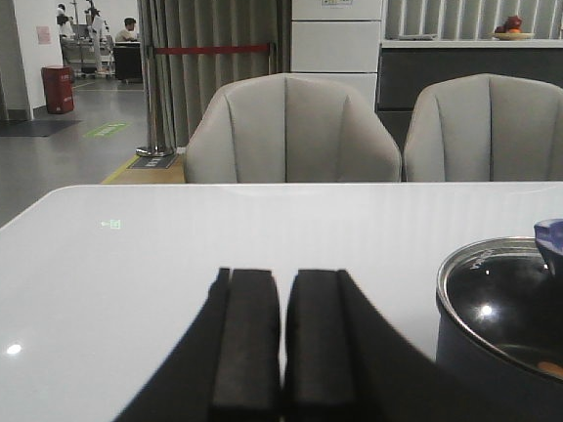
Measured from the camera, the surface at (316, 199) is 80.4 centimetres away.
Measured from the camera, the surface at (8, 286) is 53.0 centimetres away.
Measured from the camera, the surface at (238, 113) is 111.7 centimetres away.
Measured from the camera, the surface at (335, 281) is 10.9 centimetres away.
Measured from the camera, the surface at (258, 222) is 71.4 centimetres away.
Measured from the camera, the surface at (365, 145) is 108.7 centimetres away.
